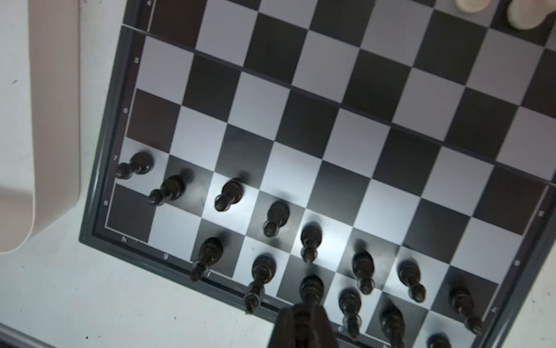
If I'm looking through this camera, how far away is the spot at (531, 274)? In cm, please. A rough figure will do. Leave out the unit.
16
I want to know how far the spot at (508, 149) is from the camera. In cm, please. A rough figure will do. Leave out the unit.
15
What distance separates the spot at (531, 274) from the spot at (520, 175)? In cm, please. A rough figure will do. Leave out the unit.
5
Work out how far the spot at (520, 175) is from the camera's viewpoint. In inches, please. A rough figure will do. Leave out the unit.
6
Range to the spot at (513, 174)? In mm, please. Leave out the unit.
154
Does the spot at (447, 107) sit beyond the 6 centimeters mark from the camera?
yes
